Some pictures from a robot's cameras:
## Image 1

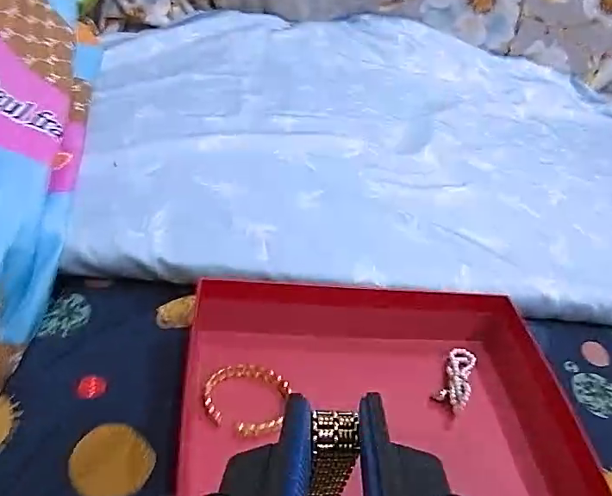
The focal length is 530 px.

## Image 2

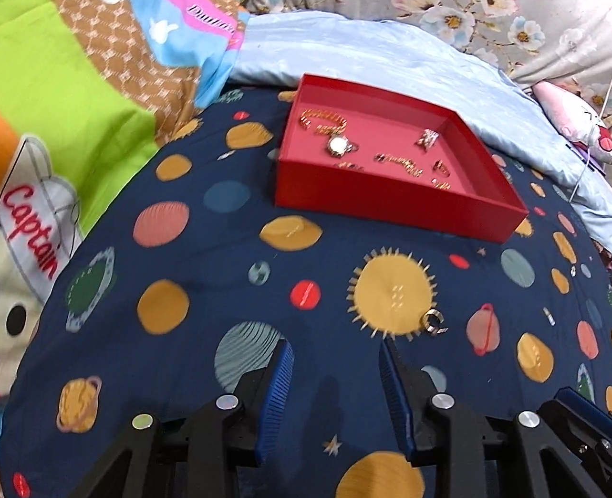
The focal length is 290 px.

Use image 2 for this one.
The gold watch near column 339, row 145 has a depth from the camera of 309 mm.
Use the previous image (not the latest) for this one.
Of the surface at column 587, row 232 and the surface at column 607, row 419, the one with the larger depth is the surface at column 587, row 232.
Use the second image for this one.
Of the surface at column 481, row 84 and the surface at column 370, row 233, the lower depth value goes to the surface at column 370, row 233.
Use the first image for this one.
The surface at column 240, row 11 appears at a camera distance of 1056 mm.
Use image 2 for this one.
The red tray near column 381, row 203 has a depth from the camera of 236 mm.
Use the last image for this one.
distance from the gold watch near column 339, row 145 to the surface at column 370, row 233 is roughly 123 mm
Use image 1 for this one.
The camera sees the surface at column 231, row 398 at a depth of 337 mm.
